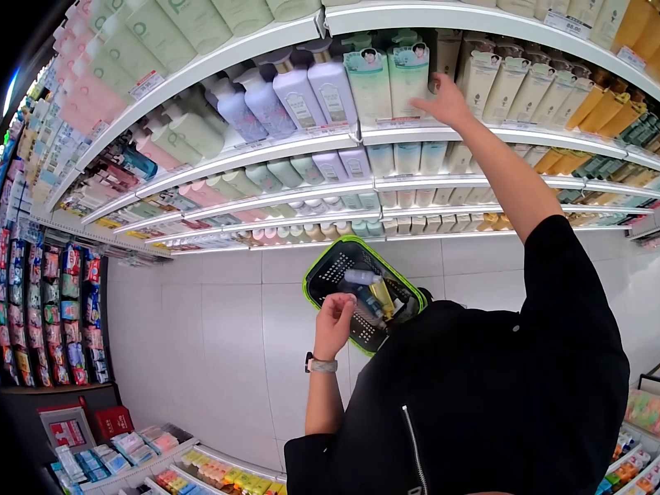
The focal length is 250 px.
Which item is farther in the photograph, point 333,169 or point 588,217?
point 588,217

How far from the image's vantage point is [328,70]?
0.395 metres

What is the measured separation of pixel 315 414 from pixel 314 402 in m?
0.028

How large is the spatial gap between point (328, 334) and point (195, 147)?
61.2cm

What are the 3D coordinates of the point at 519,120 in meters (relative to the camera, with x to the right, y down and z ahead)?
(0.432, -0.307, 0.415)

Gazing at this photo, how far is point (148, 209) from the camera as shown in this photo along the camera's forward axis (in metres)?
0.979

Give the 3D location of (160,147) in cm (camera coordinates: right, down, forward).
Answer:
(-48.2, -27.5, 55.2)

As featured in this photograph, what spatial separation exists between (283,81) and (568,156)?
0.844 meters

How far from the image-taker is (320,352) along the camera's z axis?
469mm

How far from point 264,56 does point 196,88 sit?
0.948 feet

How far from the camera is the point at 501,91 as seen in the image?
361mm

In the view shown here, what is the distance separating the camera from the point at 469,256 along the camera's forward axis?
4.103 ft

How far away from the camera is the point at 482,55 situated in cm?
29.2

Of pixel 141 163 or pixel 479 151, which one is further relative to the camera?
pixel 141 163

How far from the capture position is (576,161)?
1.655 ft

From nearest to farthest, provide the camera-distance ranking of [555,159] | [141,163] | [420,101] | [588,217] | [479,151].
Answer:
[479,151] → [420,101] → [555,159] → [141,163] → [588,217]

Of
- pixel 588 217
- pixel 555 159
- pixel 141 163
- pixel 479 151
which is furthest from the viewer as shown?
pixel 588 217

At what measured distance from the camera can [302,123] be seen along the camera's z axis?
53.5 cm

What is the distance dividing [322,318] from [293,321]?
126.4cm

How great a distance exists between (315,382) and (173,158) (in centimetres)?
70.5

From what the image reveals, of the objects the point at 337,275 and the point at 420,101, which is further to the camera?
the point at 337,275

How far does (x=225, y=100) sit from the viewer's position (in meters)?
0.472

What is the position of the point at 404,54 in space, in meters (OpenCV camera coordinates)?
(0.116, -0.340, 0.336)
